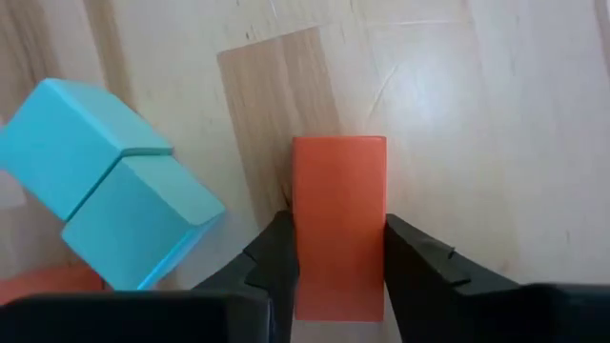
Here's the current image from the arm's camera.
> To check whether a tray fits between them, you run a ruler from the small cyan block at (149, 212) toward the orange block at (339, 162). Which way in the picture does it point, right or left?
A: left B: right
B: right
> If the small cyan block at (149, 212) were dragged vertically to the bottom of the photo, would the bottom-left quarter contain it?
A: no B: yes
B: yes
